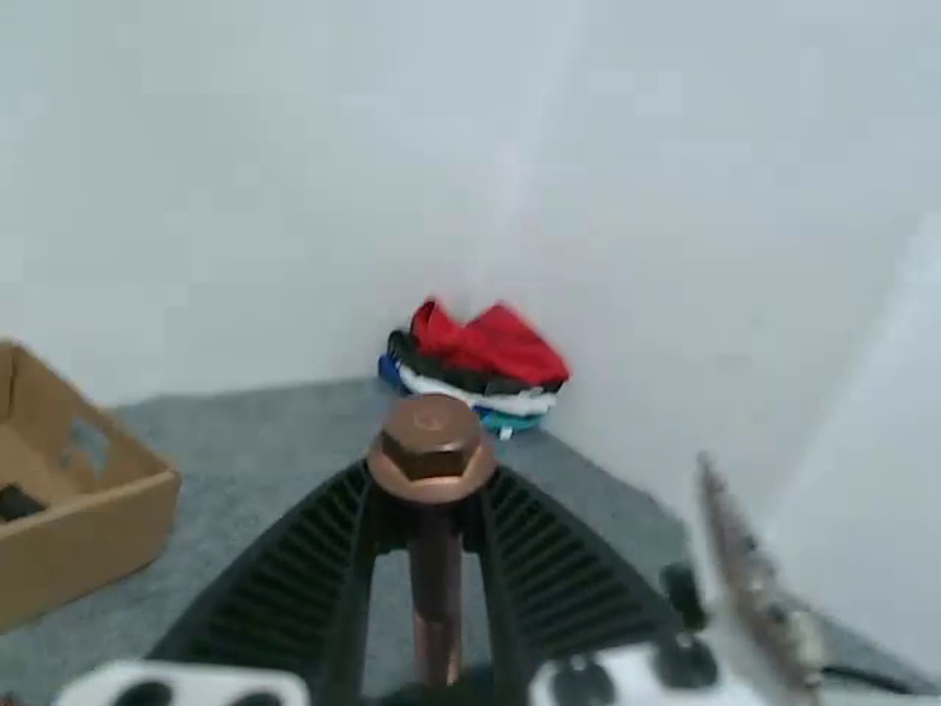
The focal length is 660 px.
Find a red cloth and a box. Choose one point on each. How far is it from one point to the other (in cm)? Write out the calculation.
Red cloth: pixel (497, 344), depth ~ 79.7 cm
Box: pixel (74, 555), depth ~ 35.5 cm
Difference in the image plane ~ 27.2 cm
Depth difference = 79.7 - 35.5 = 44.2 cm
Straight-line distance = sqrt(difference in the image plane**2 + depth difference**2) = sqrt(27.2**2 + 44.2**2) = 51.9 cm
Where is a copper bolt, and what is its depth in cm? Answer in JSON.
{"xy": [430, 459], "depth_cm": 11.3}
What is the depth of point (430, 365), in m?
0.743
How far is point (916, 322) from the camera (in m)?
0.582
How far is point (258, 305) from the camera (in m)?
0.625
